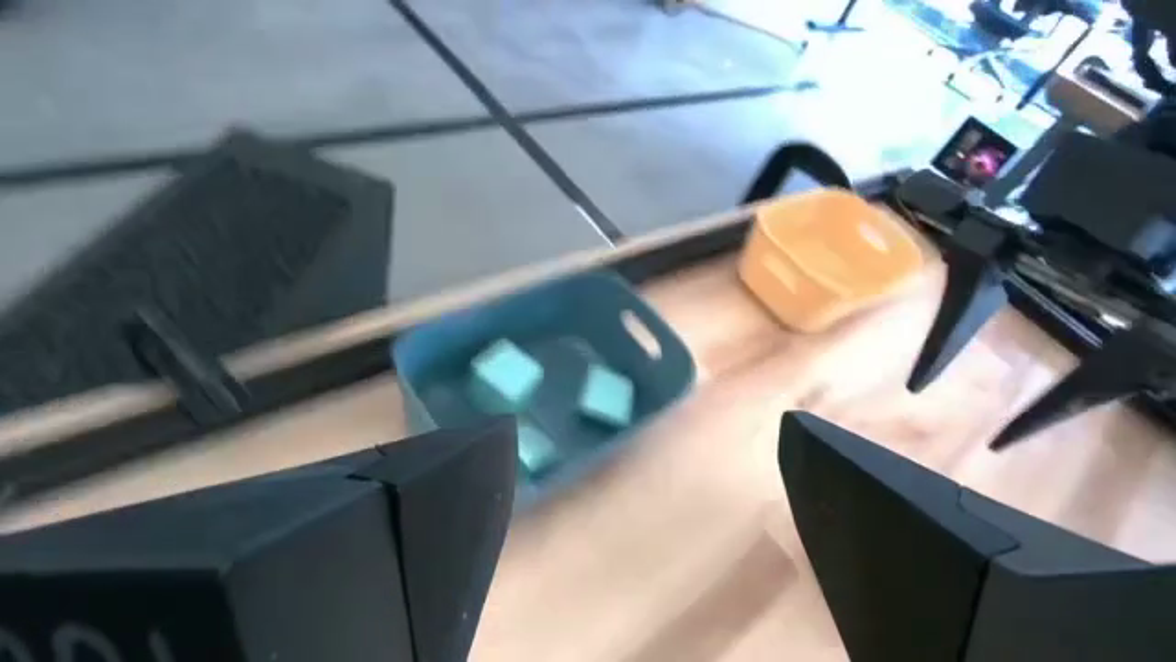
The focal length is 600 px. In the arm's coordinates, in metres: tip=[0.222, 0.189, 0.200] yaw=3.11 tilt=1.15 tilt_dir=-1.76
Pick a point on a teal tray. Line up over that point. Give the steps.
Teal tray: pixel (554, 376)
Spot straight below the gripper: below the image
Offset right in the image ~ 0.029 m
Offset up in the image ~ 0.186 m
Image right, in the arm's axes = (cos(yaw), sin(yaw)) = (cos(3.11), sin(3.11)) = (-1.000, 0.032)
Image up, in the arm's axes = (-sin(yaw), cos(yaw)) = (-0.032, -1.000)
Move = offset right * image right + offset up * image up = 0.029 * (-1.000, 0.032) + 0.186 * (-0.032, -1.000) = (-0.035, -0.185) m
Target = tip + move = (0.222, 0.189) + (-0.035, -0.185) = (0.187, 0.004) m
Distance to move = sqrt((-0.035)**2 + (-0.185)**2) = 0.188 m
Already lined up (within 0.02 m)? 0.188 >= 0.02, so no
